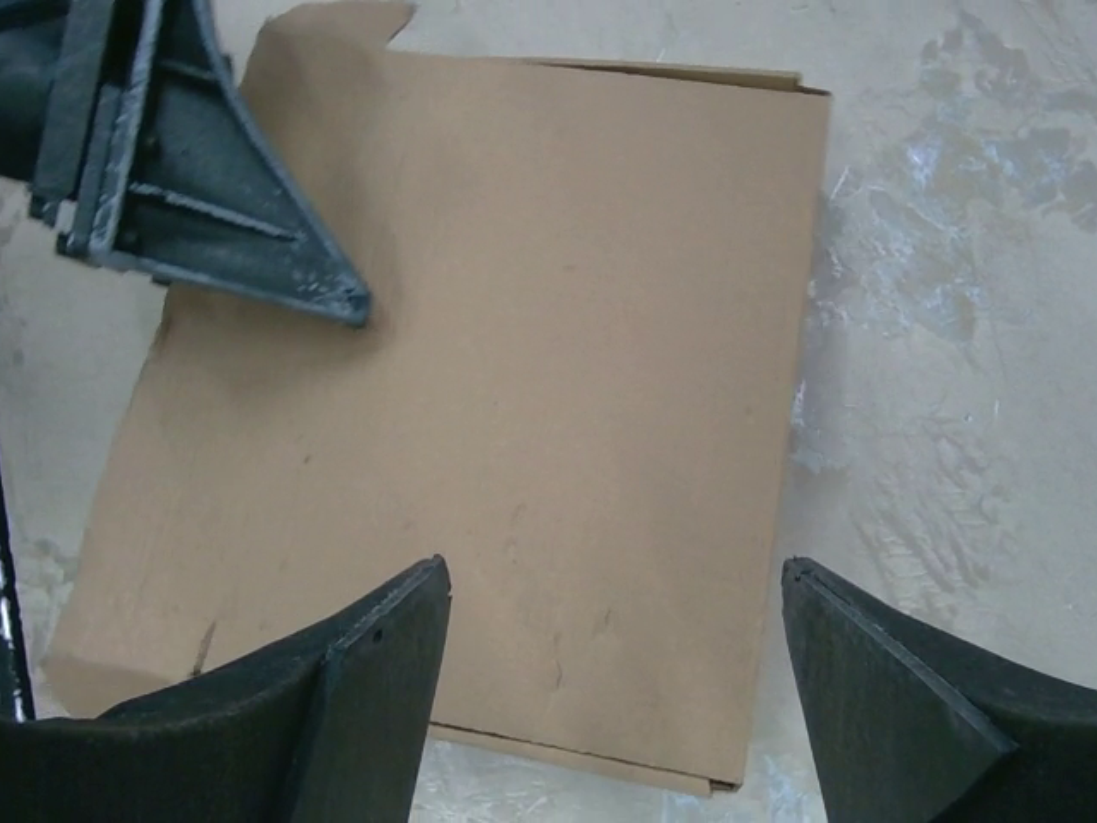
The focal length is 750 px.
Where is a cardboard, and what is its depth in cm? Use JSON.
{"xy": [533, 432], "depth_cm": 26.2}
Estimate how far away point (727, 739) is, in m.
0.230
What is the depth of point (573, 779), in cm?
28.9
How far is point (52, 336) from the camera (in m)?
0.373
